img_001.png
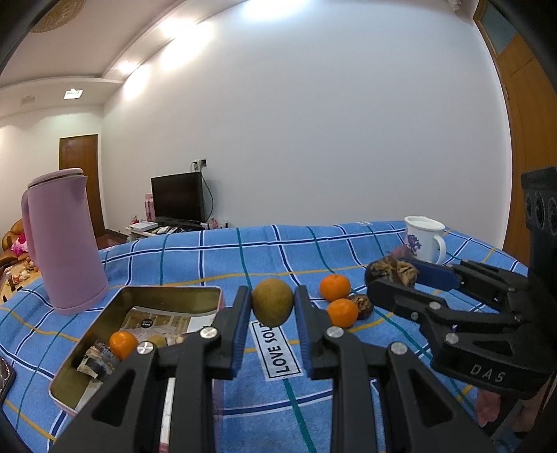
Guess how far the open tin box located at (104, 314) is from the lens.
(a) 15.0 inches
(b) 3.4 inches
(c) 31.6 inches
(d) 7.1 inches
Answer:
(d) 7.1 inches
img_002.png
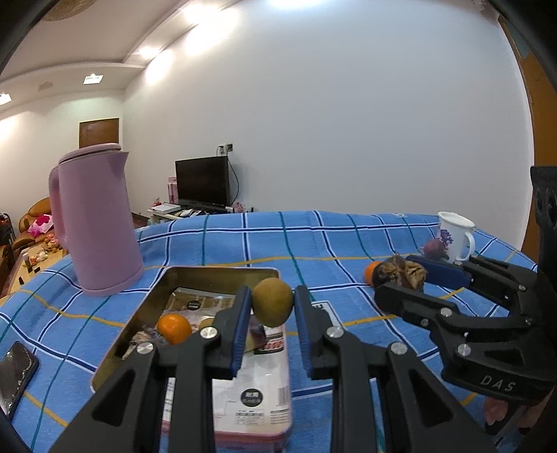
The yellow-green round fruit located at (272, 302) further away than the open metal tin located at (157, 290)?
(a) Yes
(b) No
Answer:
(b) No
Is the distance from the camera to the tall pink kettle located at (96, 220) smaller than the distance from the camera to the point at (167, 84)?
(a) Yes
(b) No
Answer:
(a) Yes
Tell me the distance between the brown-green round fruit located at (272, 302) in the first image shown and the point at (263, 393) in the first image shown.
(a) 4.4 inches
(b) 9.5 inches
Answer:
(a) 4.4 inches
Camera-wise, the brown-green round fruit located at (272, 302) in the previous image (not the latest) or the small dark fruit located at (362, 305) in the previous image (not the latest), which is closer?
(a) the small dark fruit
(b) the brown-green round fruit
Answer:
(b) the brown-green round fruit
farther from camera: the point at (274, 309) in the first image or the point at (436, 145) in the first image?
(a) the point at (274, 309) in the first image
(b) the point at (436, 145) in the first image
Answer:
(b) the point at (436, 145) in the first image
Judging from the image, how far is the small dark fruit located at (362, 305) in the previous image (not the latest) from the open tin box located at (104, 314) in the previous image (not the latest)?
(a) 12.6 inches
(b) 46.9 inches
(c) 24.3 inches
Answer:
(a) 12.6 inches
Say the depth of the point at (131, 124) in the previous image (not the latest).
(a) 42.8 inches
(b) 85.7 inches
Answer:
(b) 85.7 inches
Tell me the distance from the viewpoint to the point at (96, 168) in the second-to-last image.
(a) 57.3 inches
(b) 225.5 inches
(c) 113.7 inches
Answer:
(c) 113.7 inches
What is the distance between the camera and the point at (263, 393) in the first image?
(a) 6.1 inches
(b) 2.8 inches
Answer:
(a) 6.1 inches
